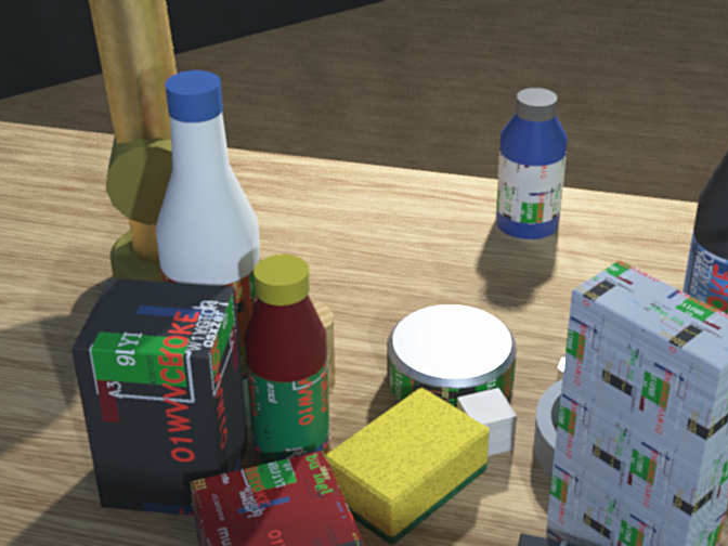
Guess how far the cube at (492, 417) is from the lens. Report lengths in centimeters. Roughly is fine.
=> About 75 centimeters
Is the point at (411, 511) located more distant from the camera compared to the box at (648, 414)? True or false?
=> True
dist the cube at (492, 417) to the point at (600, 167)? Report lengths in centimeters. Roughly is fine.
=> About 211 centimeters
